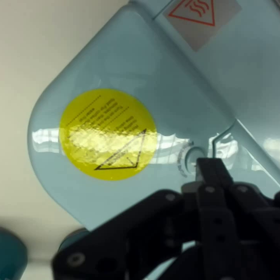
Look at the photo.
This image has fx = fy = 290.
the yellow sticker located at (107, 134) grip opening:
0.07 metres
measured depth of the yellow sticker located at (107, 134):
0.19 metres
